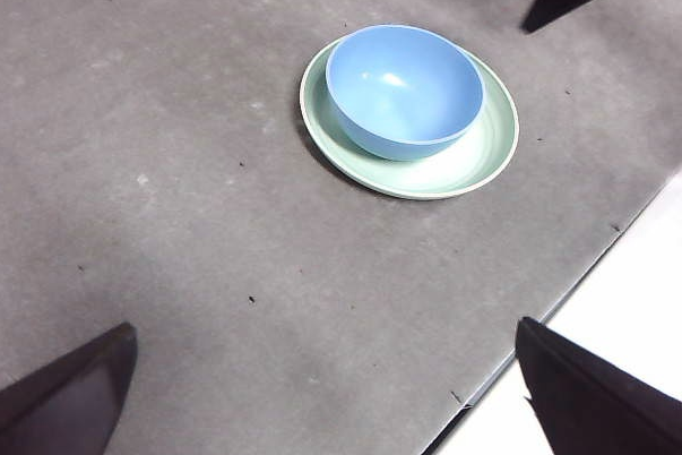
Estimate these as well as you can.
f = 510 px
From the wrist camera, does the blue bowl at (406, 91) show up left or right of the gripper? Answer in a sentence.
I'm going with right.

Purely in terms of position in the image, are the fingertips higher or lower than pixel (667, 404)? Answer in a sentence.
In the image, the fingertips appear higher than pixel (667, 404).

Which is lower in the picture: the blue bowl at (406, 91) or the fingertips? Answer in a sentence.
The fingertips are lower in the picture.

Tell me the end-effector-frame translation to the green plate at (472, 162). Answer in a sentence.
The hand-frame displacement from the fingertips to the green plate at (472, 162) is 5.1 inches right, 2.0 inches down and 13.8 inches forward.

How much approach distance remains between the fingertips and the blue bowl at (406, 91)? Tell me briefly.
15.5 inches ahead.

